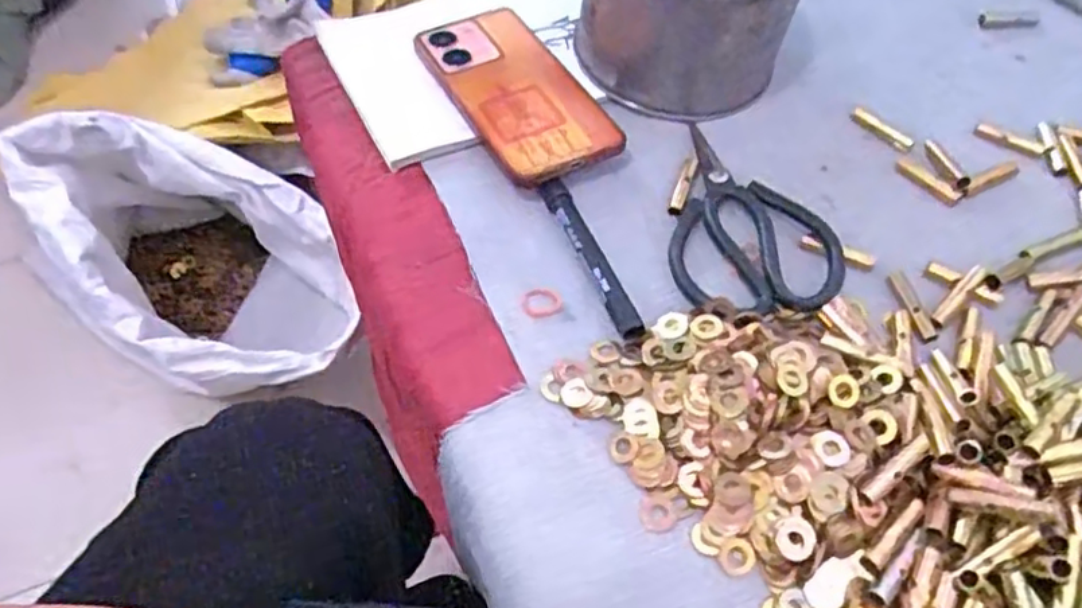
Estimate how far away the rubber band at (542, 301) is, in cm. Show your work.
Edges: (520, 303), (563, 303)
Actual size parallel to the image plane ≈ 2.4 cm
Size in the image = 563 - 520 = 43 px
Focal length ≈ 810 px
Distance from the camera = focal length × actual size / size in the image = 810 × 2.4 / 43 = 45.2 cm
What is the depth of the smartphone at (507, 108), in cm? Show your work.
Edges: (463, 19), (577, 168)
Actual size parallel to the image plane ≈ 12.1 cm
Size in the image = √((577 - 463)² + (168 - 19)²) = 188 px
Distance from the camera = focal length × actual size / size in the image = 810 × 12.1 / 188 = 52.1 cm
